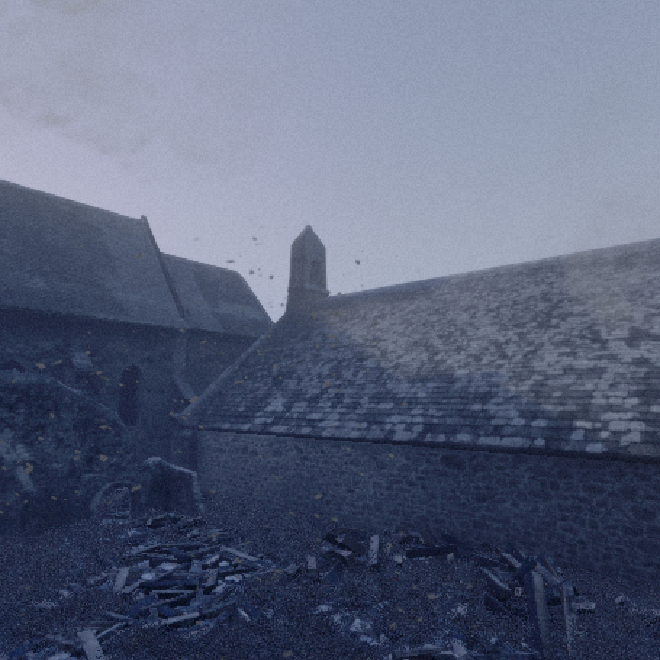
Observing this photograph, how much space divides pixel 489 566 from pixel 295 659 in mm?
4984

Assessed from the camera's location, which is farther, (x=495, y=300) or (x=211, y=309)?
(x=211, y=309)

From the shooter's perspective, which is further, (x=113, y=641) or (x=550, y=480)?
(x=550, y=480)

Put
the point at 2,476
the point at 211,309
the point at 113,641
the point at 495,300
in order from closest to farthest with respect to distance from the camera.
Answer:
the point at 113,641, the point at 2,476, the point at 495,300, the point at 211,309

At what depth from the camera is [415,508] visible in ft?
39.6

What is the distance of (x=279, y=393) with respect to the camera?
1789cm

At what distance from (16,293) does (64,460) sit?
288 inches

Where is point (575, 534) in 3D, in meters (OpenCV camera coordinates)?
(5.26, 4.40, 9.46)

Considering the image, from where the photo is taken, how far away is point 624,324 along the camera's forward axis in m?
12.1

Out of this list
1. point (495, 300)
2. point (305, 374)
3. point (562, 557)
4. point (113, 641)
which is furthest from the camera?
point (305, 374)

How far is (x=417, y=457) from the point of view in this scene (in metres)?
12.2

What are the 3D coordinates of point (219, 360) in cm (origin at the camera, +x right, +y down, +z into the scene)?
(-551, 162, 2386)

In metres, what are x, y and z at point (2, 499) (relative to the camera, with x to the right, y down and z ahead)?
(-8.64, 4.54, 12.67)

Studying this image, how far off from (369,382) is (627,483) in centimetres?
821

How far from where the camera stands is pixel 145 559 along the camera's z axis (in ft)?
37.6

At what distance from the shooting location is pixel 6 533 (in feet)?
41.5

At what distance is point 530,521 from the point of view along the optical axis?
1010 centimetres

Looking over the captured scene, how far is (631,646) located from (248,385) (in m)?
15.8

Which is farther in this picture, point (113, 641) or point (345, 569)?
point (345, 569)

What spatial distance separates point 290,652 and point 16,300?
1608cm

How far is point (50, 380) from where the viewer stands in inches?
542

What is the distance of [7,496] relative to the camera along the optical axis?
12748 millimetres

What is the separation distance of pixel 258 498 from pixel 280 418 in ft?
9.50
